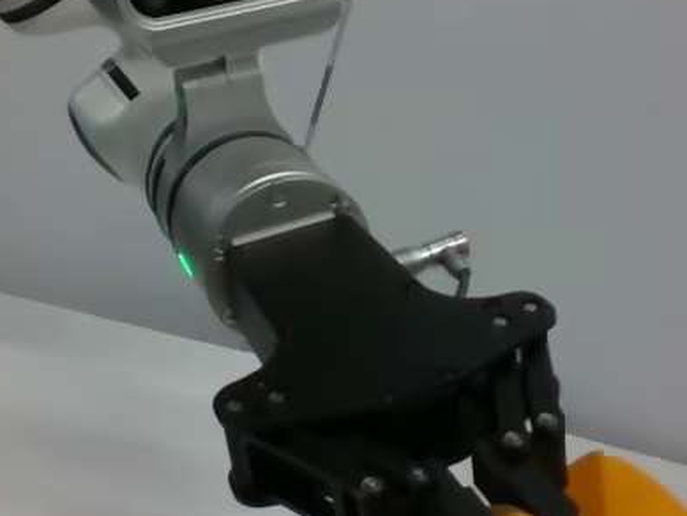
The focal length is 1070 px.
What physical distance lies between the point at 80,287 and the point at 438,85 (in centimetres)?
28.4

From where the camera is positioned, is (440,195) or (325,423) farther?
(440,195)

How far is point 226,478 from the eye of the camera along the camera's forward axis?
57.6 cm

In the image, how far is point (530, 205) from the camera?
0.759 m

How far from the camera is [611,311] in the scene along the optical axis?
0.788 m

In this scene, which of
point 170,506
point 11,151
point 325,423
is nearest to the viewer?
point 325,423

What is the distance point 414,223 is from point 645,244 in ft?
0.552

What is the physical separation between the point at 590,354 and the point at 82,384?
374 millimetres

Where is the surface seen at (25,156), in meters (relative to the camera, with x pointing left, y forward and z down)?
(0.212, 0.711, -0.068)

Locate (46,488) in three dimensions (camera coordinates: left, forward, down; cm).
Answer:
(14.1, 51.5, 10.9)

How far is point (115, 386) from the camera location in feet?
2.101

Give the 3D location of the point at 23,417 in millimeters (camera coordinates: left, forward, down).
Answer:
(169, 571, 84)

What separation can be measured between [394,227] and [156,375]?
19.9 cm

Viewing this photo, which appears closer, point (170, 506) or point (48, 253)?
point (170, 506)

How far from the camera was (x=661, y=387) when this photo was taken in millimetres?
809

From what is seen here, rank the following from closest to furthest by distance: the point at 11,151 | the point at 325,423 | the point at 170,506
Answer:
1. the point at 325,423
2. the point at 170,506
3. the point at 11,151

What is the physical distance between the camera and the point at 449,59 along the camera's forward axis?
0.721 metres

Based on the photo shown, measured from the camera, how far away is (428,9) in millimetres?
709

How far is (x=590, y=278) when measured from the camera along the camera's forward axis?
779 millimetres

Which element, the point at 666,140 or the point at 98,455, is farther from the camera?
the point at 666,140

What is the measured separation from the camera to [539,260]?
2.533ft

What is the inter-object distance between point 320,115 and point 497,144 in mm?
125

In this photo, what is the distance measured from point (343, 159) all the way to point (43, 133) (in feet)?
0.664
